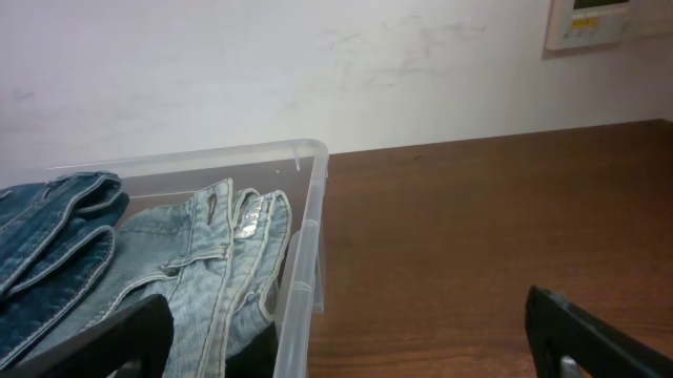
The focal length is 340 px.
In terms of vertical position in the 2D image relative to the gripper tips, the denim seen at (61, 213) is further up.
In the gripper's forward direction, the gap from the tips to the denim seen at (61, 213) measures 14.1 centimetres.
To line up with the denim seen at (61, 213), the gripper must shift left.
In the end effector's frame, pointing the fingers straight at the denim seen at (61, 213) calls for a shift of 19.7 centimetres to the left and 4.7 centimetres down.
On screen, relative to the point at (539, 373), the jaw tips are higher.
